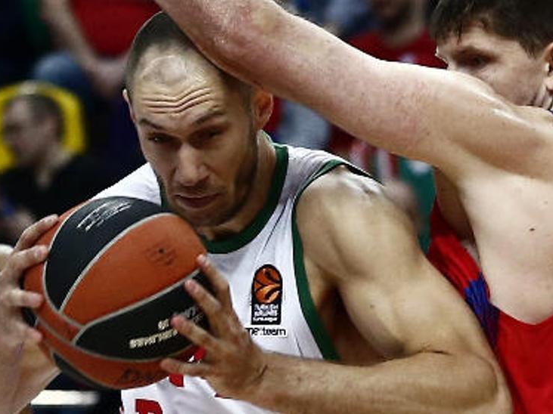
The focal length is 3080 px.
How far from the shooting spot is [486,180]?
22.7ft

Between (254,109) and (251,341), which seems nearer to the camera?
(251,341)

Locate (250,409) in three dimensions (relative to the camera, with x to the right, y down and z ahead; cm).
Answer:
(-7, 51, 778)

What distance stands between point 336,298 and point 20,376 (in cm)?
88

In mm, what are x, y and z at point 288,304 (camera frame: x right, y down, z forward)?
(30, 241, 7647)

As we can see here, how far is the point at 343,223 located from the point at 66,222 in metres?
0.92

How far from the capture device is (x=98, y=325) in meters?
6.50

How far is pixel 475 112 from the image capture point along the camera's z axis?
6870mm

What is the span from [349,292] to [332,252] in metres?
0.12

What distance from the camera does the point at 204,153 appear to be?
7.38m

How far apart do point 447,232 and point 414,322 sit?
48 centimetres

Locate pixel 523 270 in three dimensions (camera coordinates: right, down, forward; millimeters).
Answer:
(557, 142, 6954)

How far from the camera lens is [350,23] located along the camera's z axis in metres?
18.2

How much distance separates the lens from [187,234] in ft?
21.9

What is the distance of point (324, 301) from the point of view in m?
7.66

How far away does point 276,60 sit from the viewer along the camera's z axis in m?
6.92

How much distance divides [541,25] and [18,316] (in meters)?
1.46

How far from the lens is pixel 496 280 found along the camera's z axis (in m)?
7.06

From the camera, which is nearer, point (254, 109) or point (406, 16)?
point (254, 109)

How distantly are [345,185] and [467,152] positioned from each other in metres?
0.85

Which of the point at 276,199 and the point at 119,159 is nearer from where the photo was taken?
the point at 276,199

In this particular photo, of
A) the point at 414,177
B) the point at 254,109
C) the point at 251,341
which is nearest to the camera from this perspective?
the point at 251,341

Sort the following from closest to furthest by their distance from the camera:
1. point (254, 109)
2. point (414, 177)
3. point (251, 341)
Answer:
point (251, 341) → point (254, 109) → point (414, 177)
